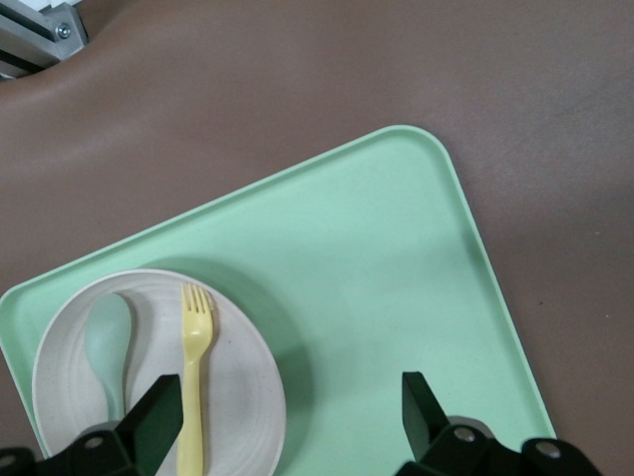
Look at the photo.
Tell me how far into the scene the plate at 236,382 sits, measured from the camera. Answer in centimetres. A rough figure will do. about 29 centimetres
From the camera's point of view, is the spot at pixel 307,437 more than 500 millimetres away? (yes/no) no
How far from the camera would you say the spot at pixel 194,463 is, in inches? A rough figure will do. about 12 inches
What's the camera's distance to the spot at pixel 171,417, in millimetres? about 139 millimetres
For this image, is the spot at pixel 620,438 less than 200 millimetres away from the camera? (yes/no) no
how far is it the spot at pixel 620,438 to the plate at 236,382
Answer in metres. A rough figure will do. about 0.27 metres
